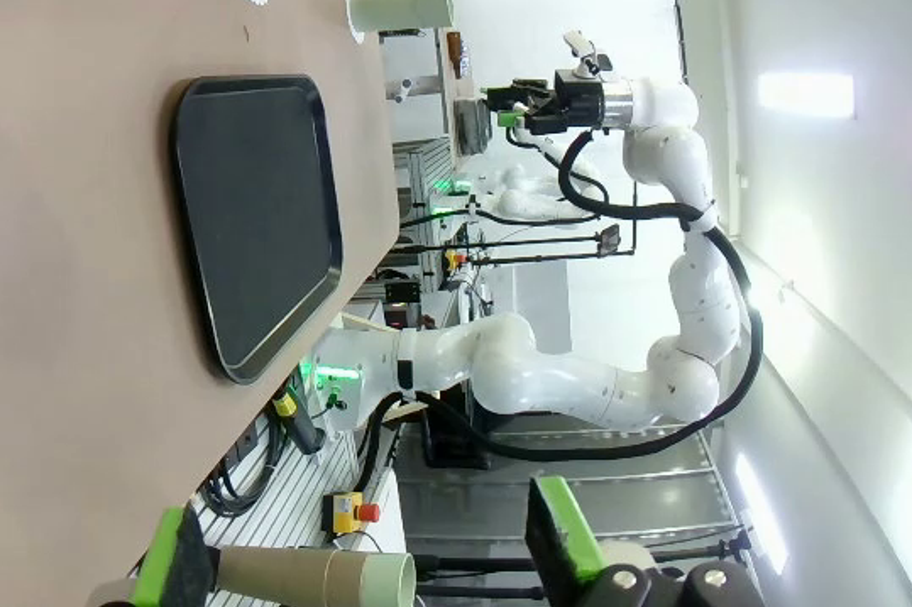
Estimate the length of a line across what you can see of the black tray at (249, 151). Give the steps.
Real size: about 26.3 cm
Edges: (239, 76), (278, 349)
Apparent size = sqrt((278 - 239)^2 + (349 - 76)^2) = 276 px
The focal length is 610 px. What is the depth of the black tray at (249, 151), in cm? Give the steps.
Depth = focal length * real size / apparent size = 610 * 26.3 / 276 = 58.1 cm
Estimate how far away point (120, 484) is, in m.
0.359
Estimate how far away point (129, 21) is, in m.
0.381
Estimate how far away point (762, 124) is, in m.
2.936
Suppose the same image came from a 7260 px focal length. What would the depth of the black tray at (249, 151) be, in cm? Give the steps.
Depth = focal length * real size / apparent size = 7260 * 26.3 / 276 = 691.8 cm
